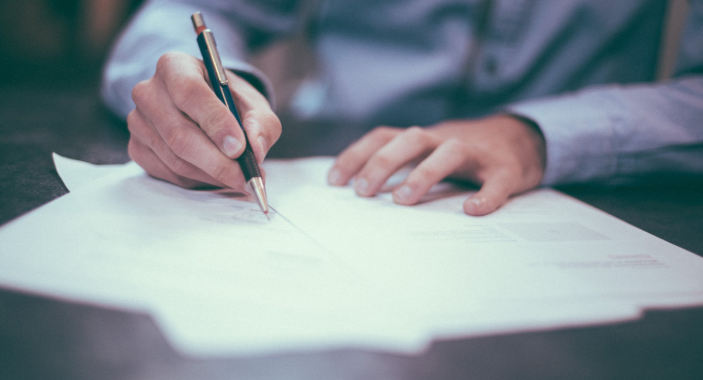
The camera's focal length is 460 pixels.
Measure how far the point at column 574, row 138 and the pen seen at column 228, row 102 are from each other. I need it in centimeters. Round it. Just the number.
27
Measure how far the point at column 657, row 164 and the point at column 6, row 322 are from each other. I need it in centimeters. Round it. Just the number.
43
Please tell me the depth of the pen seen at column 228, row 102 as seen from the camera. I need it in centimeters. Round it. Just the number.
28
